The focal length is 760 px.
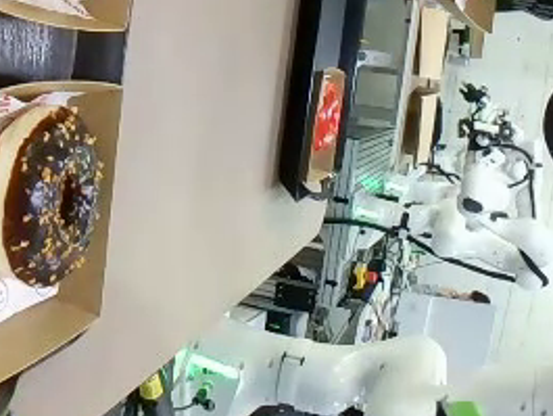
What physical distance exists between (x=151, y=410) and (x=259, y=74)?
479 millimetres

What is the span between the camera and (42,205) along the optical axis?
1.184ft

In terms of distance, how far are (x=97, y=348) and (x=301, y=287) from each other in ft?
7.119

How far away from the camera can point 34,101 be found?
1.162 ft

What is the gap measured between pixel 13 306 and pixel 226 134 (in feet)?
1.211

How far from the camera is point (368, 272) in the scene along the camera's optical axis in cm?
285.8

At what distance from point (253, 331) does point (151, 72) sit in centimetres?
71.2

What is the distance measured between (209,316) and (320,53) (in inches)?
16.21

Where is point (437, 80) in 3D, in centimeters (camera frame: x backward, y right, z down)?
(-266.1, 58.2, -45.6)

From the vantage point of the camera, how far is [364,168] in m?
2.814

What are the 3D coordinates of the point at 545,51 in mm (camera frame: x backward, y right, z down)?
(-4376, 1658, -947)

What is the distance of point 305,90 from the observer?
2.960 feet

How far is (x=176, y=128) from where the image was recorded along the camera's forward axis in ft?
1.966

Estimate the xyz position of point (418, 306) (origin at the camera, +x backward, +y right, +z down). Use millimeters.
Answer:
(-2663, 508, 353)

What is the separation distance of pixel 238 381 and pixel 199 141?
0.568m

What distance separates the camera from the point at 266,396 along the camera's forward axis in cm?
113.3

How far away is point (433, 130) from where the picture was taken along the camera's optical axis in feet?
8.819

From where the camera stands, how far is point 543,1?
703 mm
